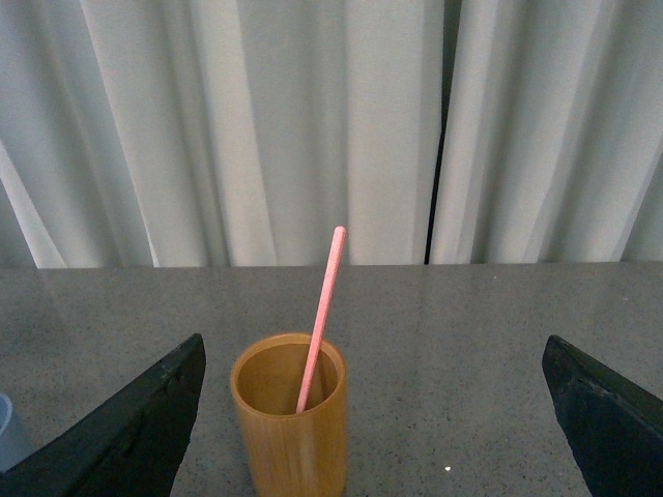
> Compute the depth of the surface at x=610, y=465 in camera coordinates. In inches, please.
3.1 inches
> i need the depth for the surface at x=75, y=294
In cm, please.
61.3 centimeters
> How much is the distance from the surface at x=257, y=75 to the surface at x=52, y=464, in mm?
514 millimeters
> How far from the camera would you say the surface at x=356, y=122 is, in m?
0.550 meters
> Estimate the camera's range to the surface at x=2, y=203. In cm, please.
63.8 centimeters
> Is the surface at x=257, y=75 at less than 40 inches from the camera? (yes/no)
Yes
